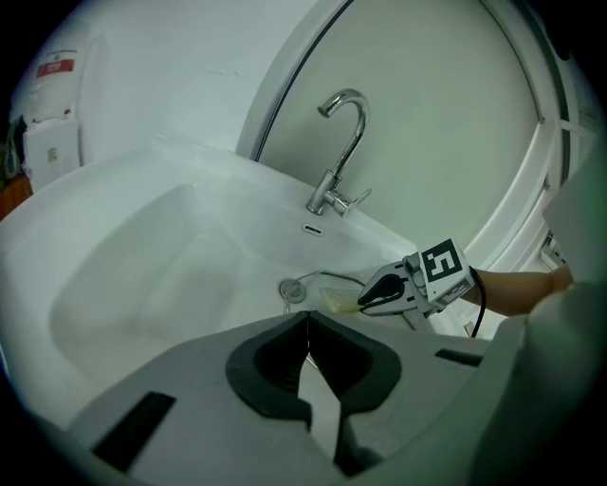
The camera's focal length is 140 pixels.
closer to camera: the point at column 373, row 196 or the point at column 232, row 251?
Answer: The point at column 232, row 251.
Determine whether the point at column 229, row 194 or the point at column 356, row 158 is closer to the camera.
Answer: The point at column 229, row 194.
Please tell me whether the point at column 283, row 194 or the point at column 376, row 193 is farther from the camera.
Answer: The point at column 376, row 193.
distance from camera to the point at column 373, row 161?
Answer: 45.9 centimeters.
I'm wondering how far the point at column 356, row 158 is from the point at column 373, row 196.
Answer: 17.0 centimeters.
